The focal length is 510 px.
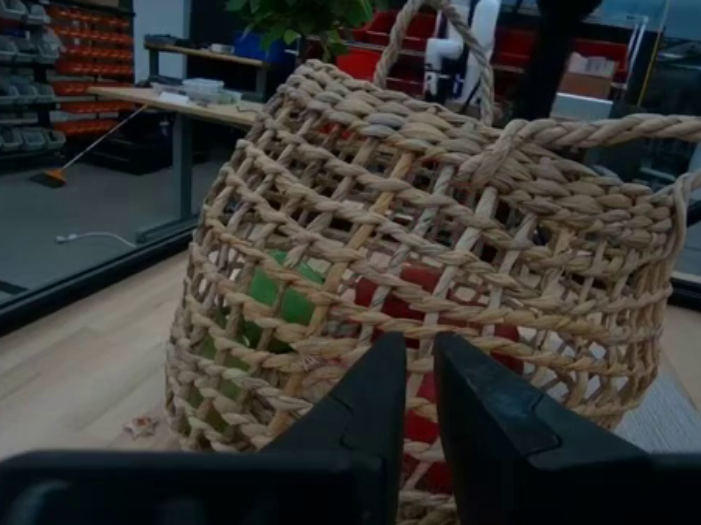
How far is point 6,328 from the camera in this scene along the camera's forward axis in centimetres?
42.7

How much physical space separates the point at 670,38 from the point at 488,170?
544.7 cm

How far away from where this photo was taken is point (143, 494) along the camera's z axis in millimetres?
34

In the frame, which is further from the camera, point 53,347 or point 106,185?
point 106,185

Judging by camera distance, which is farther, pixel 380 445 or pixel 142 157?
pixel 142 157

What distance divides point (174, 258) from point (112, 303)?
12.8cm

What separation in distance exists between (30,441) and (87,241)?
2762 millimetres

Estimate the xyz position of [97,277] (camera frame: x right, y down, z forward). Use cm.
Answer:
(-25.3, 1.5, 52.0)

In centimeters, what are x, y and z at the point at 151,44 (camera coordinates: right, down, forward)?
(-177.7, -196.1, 464.6)

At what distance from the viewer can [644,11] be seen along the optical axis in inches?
167.62

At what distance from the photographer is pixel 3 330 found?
42.4 cm

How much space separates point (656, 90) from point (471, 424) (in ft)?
18.138

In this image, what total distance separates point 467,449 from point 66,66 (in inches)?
189.73

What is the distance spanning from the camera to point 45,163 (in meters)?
4.017

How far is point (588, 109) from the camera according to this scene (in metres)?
2.270

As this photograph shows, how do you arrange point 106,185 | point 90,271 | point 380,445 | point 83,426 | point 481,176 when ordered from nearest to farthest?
point 380,445
point 481,176
point 83,426
point 90,271
point 106,185

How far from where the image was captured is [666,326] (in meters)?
0.609

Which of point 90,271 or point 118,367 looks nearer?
point 118,367

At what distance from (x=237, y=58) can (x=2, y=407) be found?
4.733 metres

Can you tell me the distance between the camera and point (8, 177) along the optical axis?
3680 mm

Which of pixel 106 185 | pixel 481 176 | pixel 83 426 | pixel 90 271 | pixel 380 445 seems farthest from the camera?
pixel 106 185

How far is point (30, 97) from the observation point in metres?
3.812

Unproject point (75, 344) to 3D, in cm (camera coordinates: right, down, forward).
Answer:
(-22.4, 6.7, 42.2)
